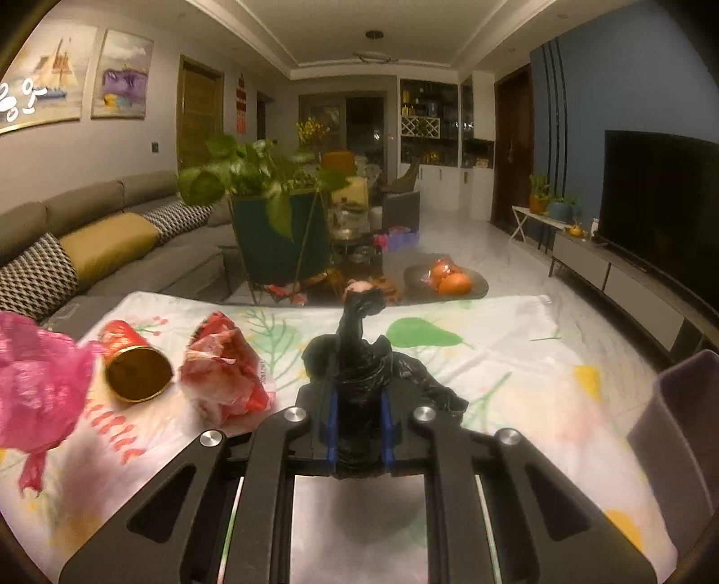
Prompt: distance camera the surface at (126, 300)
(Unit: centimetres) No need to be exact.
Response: Its depth is about 35cm.

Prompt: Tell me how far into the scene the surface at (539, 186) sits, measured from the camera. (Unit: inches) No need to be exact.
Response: Estimated at 81in.

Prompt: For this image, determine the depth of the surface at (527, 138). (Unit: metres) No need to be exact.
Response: It's 2.43m away.

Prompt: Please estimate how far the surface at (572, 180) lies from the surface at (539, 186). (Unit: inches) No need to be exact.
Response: Just about 14in.

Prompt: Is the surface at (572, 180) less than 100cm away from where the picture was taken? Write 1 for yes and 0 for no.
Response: 0

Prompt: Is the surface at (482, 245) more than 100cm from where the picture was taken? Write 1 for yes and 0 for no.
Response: 1

